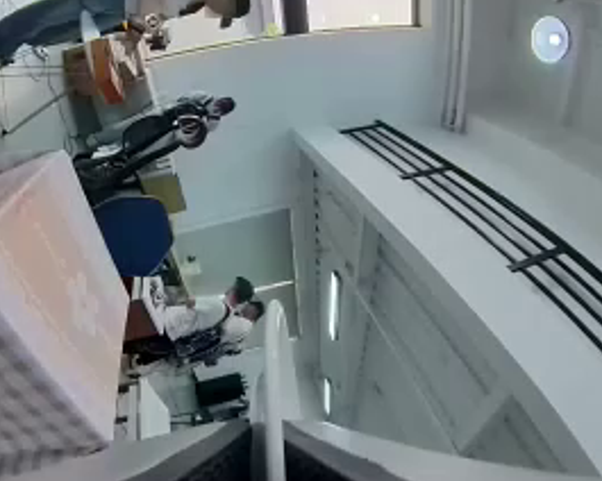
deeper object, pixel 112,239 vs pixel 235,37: pixel 235,37
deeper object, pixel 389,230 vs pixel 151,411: pixel 389,230
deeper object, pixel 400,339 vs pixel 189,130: pixel 400,339
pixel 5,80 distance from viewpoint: 4.9 ft
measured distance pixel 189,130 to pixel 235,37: 9.5 ft
